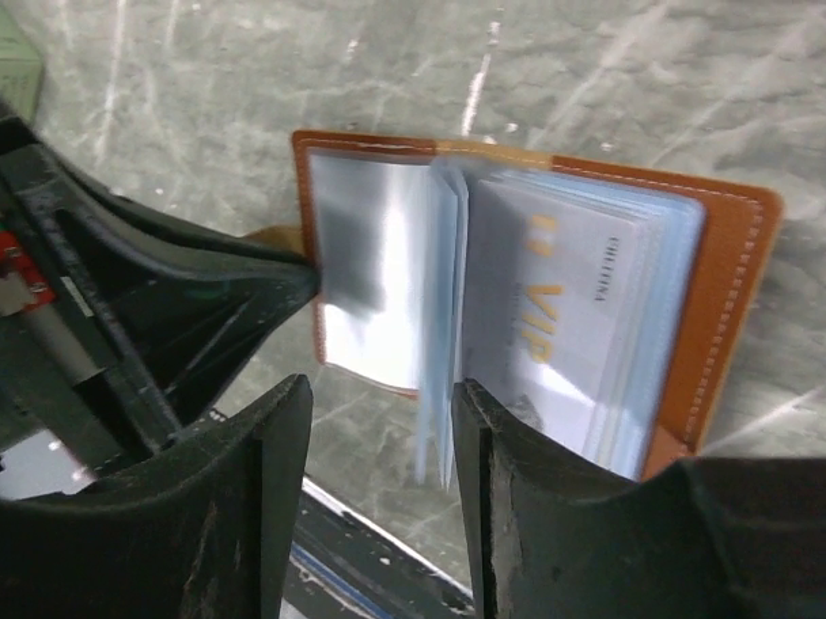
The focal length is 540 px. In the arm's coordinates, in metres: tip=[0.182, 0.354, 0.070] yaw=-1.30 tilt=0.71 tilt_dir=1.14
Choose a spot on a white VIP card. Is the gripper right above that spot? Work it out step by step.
White VIP card: at (556, 284)
Going straight down, the gripper lands at: (474, 315)
Error right in the picture ≈ 0.027 m
Error up in the picture ≈ 0.018 m
Picture right, in the arm's axes = (cos(yaw), sin(yaw)) = (cos(-1.30), sin(-1.30)) = (0.267, -0.964)
Picture up, in the arm's axes = (-sin(yaw), cos(yaw)) = (0.964, 0.267)
Move = error right · picture right + error up · picture up = 0.027 · (0.267, -0.964) + 0.018 · (0.964, 0.267) = (0.025, -0.021) m
Goal = tip + move = (0.182, 0.354) + (0.025, -0.021) = (0.207, 0.333) m
Distance to move = √(0.025² + (-0.021)²) = 0.033 m
Lined up (within 0.02 m)? 0.033 ≥ 0.02, so no
